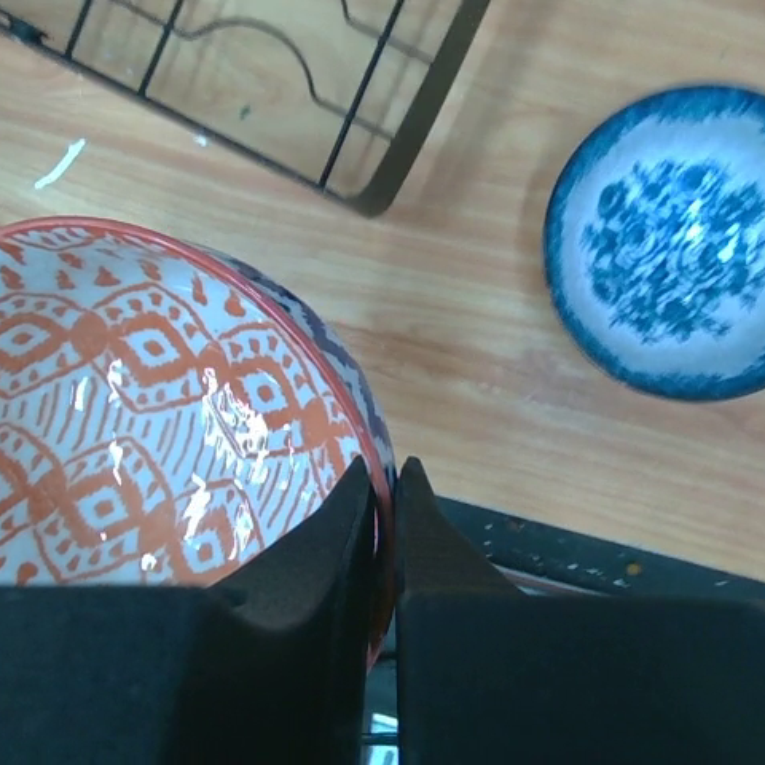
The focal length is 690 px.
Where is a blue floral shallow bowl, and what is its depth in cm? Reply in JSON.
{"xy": [702, 219], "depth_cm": 30.0}
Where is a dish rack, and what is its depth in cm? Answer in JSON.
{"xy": [302, 80], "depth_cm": 31.8}
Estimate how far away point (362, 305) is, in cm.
32.8
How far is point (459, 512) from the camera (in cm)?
34.1
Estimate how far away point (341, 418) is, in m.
0.17
